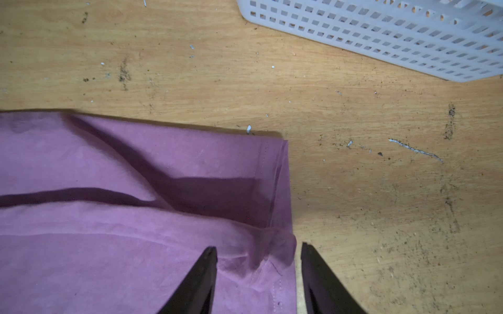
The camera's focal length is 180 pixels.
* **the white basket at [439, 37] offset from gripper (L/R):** 0.158 m right
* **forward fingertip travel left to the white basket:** 0.115 m
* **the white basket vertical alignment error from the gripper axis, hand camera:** 0.106 m up
